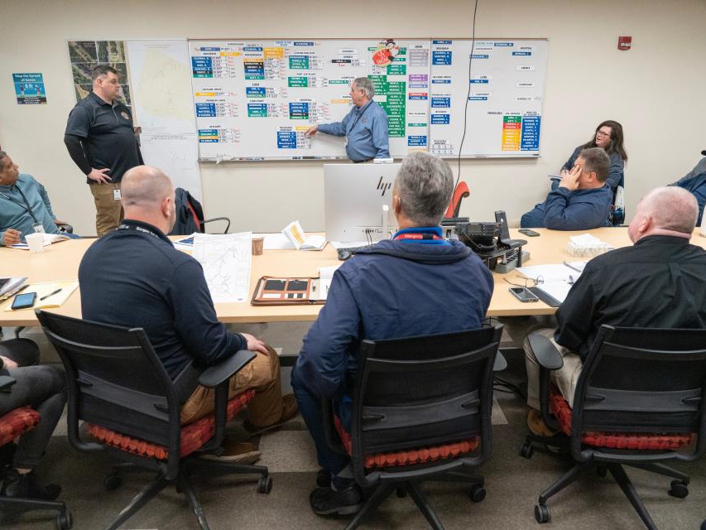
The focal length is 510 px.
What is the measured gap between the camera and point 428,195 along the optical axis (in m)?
1.50

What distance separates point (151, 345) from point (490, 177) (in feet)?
13.5

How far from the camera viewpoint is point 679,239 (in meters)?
1.67

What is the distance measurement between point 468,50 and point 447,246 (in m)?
3.66

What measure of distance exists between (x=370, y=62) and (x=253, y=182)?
60.7 inches

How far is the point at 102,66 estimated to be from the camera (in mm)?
4160

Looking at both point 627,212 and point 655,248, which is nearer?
point 655,248

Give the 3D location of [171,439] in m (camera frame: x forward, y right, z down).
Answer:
(1.59, -0.56, 0.54)

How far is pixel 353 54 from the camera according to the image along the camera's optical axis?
4544 millimetres

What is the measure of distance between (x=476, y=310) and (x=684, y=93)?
15.1ft

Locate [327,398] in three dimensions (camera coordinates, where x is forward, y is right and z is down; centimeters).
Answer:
(160, -8, 42)

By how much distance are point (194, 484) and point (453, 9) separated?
4.21 meters

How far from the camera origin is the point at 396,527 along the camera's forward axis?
72.8 inches

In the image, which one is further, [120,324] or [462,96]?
[462,96]

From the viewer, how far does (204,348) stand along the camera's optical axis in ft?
5.48

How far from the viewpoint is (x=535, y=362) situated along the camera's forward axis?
209 cm

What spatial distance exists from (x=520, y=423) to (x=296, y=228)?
1.51 metres

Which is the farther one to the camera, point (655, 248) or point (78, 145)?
point (78, 145)

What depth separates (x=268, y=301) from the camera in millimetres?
2070

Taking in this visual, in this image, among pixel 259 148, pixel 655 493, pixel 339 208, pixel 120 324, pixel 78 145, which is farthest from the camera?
pixel 259 148

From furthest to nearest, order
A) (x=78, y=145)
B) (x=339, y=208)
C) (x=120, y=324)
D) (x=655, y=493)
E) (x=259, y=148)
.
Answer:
(x=259, y=148) → (x=78, y=145) → (x=339, y=208) → (x=655, y=493) → (x=120, y=324)

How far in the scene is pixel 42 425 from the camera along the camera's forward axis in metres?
1.86

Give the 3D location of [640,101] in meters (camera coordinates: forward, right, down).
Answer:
(4.75, 2.71, -1.55)
